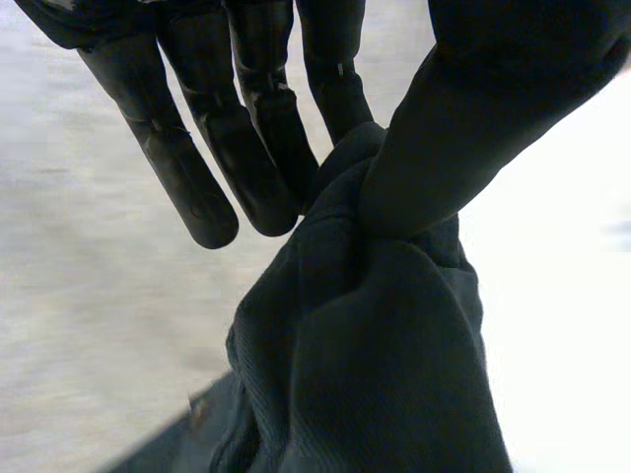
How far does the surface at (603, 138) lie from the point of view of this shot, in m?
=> 0.437 m
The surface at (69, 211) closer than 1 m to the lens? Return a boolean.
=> true
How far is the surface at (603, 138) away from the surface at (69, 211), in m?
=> 0.662 m
